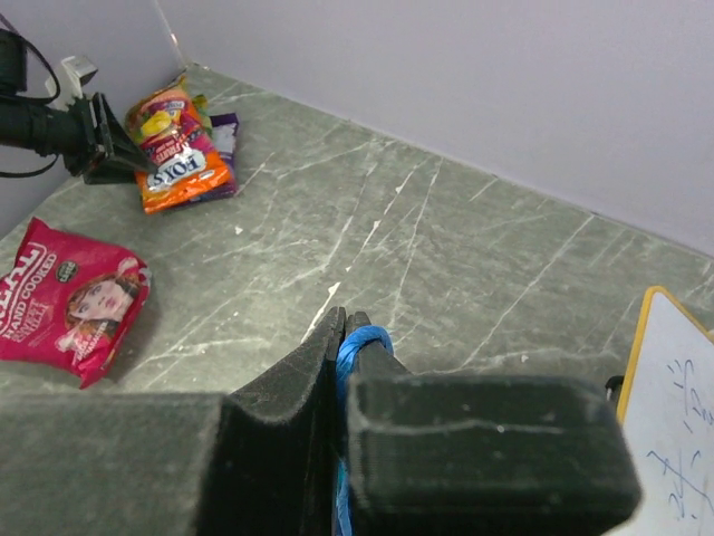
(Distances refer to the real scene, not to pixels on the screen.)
The point at (452,460) is how far from the point at (423,509)?
Approximately 0.004 meters.

Distance of the point at (435,131) relative to the point at (571,359)?
Just about 0.384 meters.

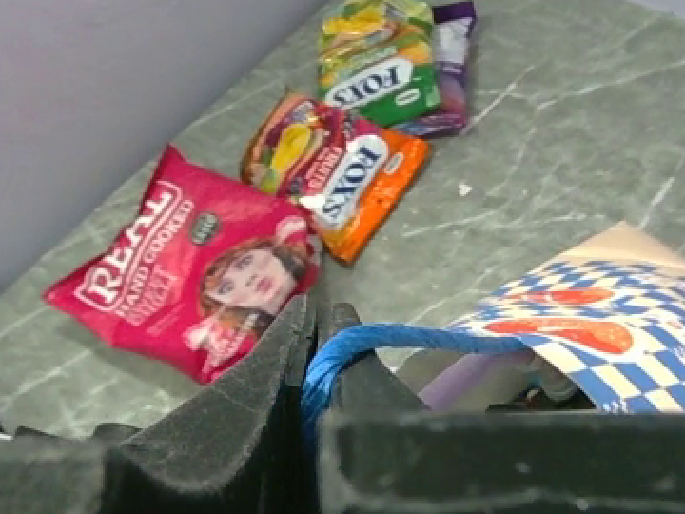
The point at (174,122) is how far from the point at (4,157)?
Approximately 0.190 meters.

Distance of the point at (411,18) relative to the point at (389,179)?
Just about 0.175 meters.

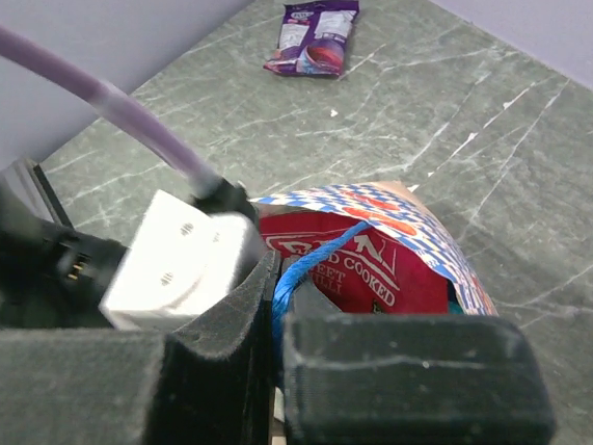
The point at (133,292) is how far from the point at (476,268)?
Approximately 0.456 meters.

Distance of the point at (566,73) relative to the point at (301,131)?
Just about 0.394 meters.

